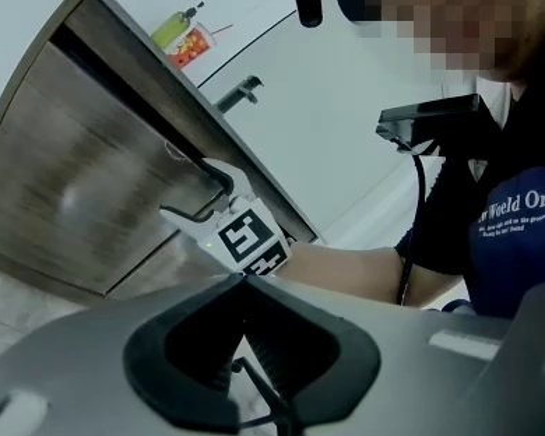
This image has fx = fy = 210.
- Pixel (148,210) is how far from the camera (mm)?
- Approx. 350 millimeters
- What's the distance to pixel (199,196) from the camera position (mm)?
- Approx. 376 millimeters
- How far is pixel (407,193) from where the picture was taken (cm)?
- Approx. 229.0 centimeters
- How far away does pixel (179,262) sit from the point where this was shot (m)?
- Approx. 0.477 meters
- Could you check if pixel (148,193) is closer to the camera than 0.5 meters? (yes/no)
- Yes
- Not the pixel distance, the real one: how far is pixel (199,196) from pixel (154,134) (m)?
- Approx. 0.145 meters
